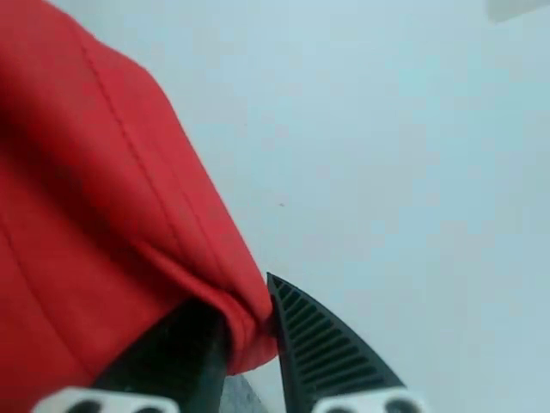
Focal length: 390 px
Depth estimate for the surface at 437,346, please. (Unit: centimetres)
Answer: It's about 37.4 centimetres away.
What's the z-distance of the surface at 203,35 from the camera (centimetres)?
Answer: Maybe 30.0 centimetres.
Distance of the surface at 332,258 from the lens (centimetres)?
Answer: Roughly 36.4 centimetres.
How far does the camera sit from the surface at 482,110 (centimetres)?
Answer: The surface at 482,110 sits about 31.3 centimetres away.
